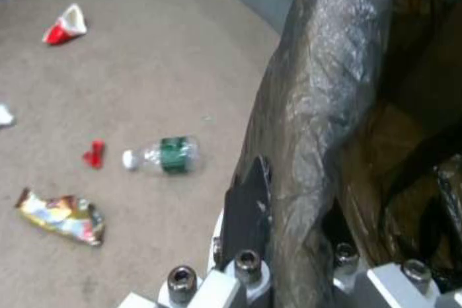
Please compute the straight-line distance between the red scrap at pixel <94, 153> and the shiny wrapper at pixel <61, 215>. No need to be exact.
15 cm.
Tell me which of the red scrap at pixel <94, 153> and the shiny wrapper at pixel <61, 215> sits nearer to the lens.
The shiny wrapper.
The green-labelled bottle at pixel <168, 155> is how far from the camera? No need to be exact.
68 cm.
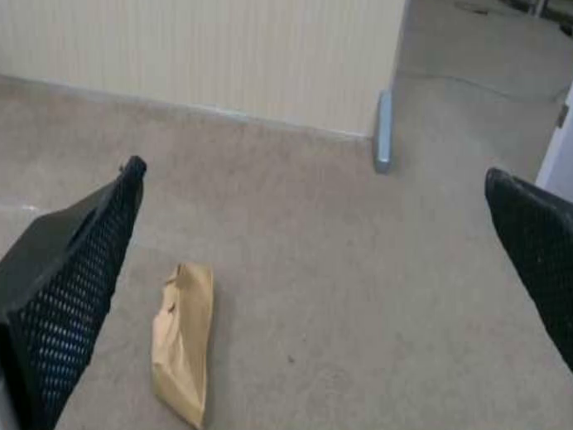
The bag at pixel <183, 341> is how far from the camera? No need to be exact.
53 cm.
